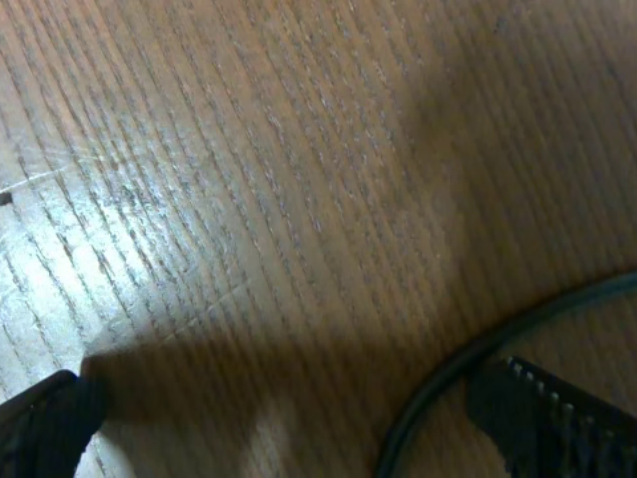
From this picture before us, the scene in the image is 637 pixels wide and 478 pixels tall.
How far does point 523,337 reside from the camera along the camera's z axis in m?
0.100

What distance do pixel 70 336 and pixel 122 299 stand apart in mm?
15

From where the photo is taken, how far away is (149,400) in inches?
3.72

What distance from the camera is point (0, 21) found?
87mm

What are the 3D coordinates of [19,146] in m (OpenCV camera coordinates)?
(-0.066, -0.020, 0.089)

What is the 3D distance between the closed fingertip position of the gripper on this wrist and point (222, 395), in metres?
0.013

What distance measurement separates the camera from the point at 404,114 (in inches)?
3.73

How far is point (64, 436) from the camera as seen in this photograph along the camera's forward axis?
0.083 meters

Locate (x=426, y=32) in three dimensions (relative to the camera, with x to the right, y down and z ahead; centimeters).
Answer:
(2.3, -4.4, 9.4)

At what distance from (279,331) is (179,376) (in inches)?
0.97

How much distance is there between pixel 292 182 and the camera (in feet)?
0.308

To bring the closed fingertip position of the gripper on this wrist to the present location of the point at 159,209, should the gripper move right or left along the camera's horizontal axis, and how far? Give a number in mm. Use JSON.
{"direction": "left", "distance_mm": 26}

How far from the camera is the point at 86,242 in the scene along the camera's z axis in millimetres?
91

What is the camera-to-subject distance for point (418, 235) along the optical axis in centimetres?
9.7

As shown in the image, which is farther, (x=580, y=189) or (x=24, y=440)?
(x=580, y=189)

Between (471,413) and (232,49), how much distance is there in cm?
9.6

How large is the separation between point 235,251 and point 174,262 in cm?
1.4

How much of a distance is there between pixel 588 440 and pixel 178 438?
0.260ft

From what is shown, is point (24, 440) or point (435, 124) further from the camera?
point (435, 124)

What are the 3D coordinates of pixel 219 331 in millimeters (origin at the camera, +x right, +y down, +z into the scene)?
(-22, 21, 95)

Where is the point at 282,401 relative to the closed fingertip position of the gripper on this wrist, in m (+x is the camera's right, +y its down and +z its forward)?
(0.000, 0.003, 0.002)

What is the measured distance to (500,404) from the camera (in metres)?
0.092
